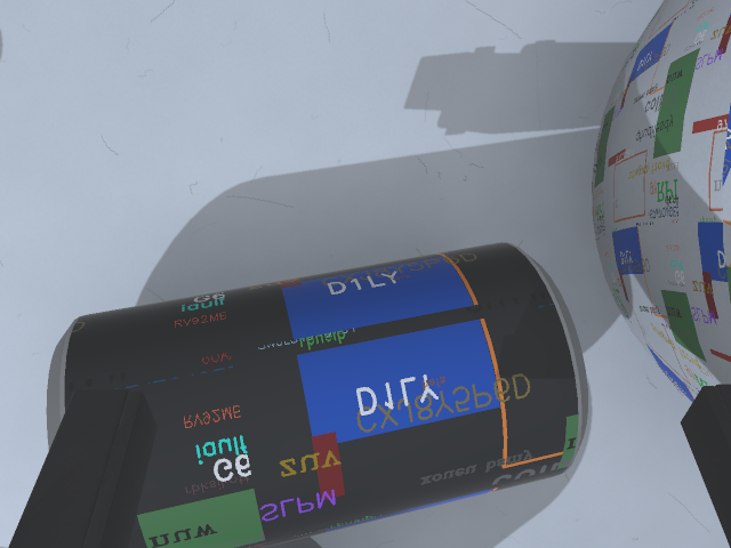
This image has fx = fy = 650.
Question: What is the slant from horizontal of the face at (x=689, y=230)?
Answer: approximately 85 degrees

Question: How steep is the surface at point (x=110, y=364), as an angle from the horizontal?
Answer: approximately 49 degrees

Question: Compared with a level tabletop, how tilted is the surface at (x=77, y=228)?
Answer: approximately 0 degrees

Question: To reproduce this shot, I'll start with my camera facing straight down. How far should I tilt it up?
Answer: approximately 13 degrees

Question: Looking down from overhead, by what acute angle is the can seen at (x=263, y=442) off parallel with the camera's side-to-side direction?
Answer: approximately 9 degrees

